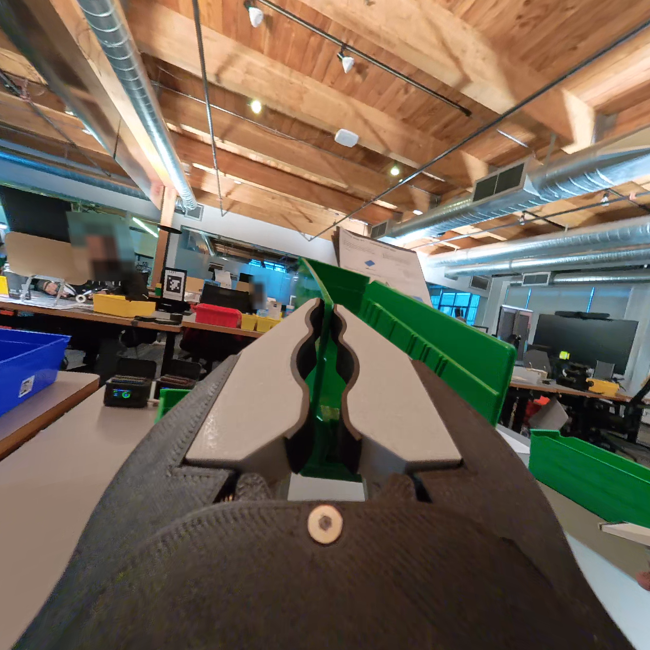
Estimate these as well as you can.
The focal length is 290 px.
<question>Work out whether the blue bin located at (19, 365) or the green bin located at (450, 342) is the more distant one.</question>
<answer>My answer is the blue bin.</answer>
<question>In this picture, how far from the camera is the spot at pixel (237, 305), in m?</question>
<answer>It's about 2.761 meters away.</answer>
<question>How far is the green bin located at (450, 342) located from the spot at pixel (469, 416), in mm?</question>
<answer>Best guess: 125 millimeters.</answer>
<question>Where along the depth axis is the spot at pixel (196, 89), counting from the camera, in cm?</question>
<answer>I'd say 374.0 centimeters.</answer>
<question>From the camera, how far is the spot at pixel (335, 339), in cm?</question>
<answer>Close to 12.8 centimeters.</answer>
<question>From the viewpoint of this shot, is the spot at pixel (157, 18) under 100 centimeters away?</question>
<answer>no</answer>
